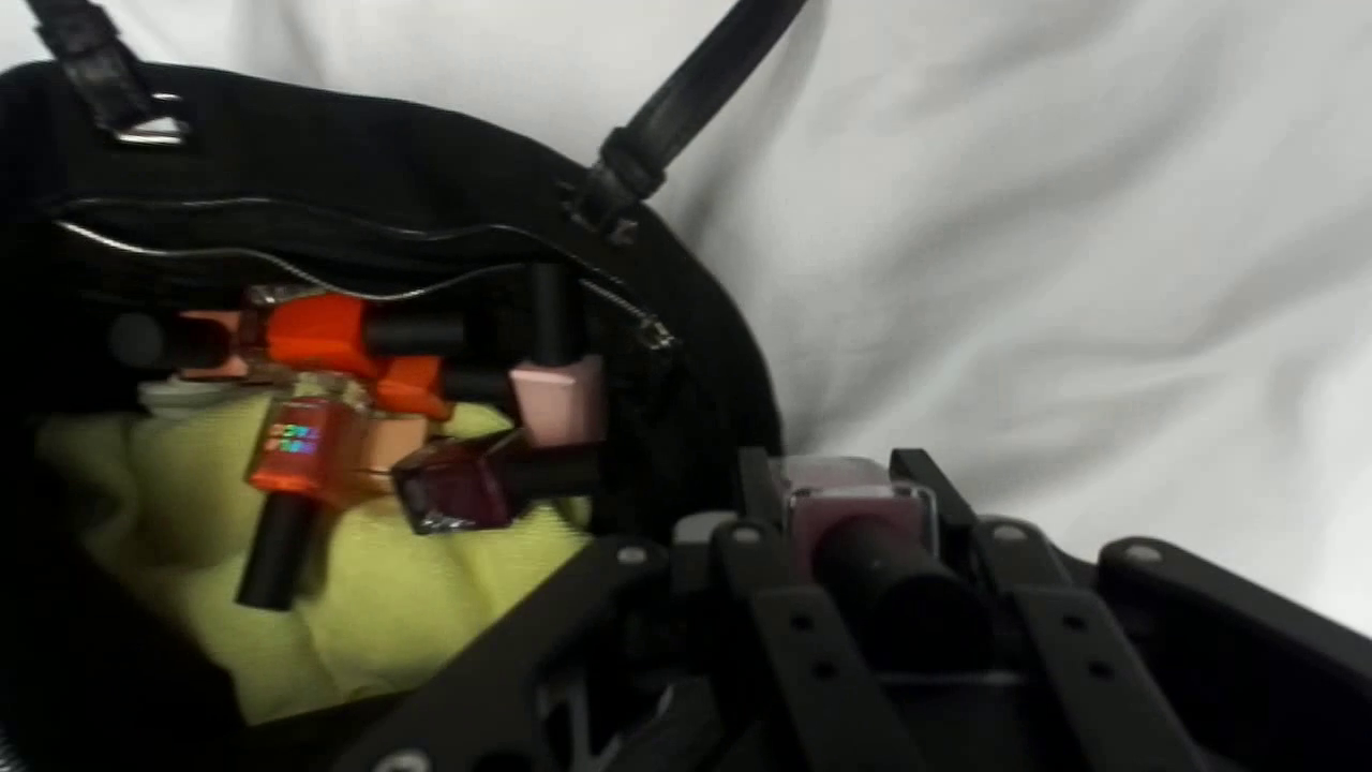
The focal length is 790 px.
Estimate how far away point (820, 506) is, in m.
0.145
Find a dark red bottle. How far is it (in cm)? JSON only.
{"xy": [456, 487], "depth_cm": 25.8}
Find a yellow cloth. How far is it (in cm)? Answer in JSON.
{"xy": [397, 600], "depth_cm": 27.0}
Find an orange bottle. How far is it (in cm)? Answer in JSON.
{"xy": [316, 331], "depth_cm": 26.2}
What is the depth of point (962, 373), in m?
0.302
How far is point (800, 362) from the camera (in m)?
0.309
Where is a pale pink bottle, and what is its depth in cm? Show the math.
Position in the image: (560, 400)
Opposite edges: (548, 263), (562, 444)
Apparent size = √((562 - 548)² + (444 - 263)²) = 182 px
Physical size ≈ 6.1 cm
Distance = focal length × physical size / apparent size = 790 × 6.1 / 182 = 26.5 cm
